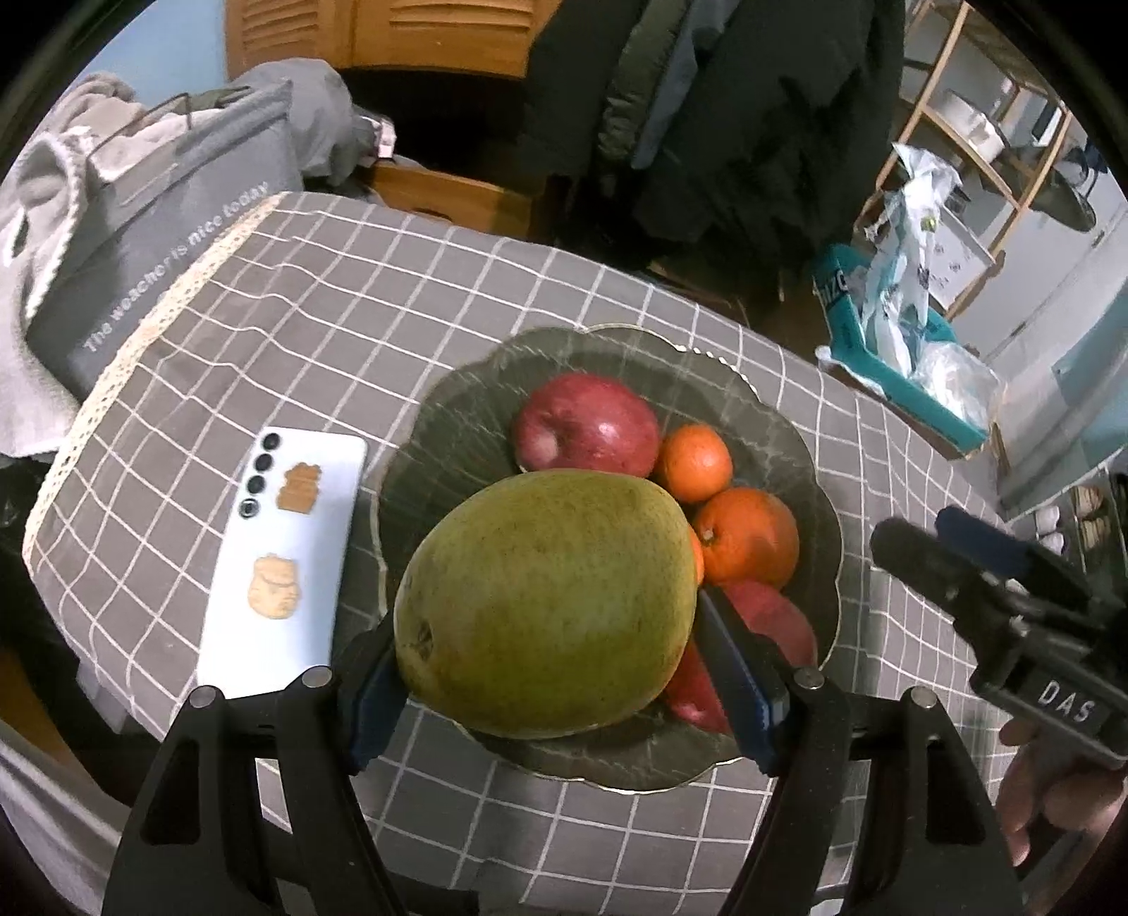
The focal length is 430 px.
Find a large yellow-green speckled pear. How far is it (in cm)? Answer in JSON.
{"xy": [546, 602], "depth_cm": 6.9}
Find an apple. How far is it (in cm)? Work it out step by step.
Location: (581, 421)
Endpoints: (516, 419), (658, 427)
Size in pixels = sqrt((658 - 516)**2 + (427 - 419)**2) = 142 px
Actual size ~ 7.2 cm
Depth = focal length * actual size / size in pixels = 430 * 7.2 / 142 = 21.8 cm
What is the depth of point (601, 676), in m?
0.071
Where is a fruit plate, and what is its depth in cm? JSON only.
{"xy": [456, 453], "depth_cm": 23.9}
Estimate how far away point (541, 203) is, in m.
0.620
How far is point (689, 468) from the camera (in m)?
0.230
